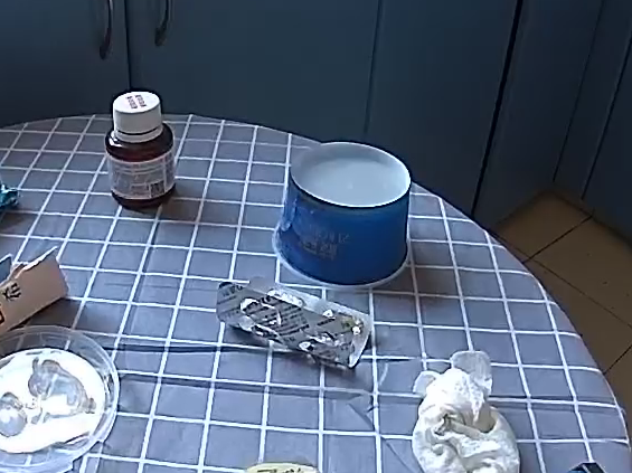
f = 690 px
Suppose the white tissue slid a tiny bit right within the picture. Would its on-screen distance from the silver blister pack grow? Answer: yes
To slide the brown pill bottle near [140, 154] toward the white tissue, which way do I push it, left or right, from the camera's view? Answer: right
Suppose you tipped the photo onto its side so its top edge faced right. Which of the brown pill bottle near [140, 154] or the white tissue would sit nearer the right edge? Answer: the brown pill bottle
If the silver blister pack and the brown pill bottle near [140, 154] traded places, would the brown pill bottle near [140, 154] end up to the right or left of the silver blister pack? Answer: right
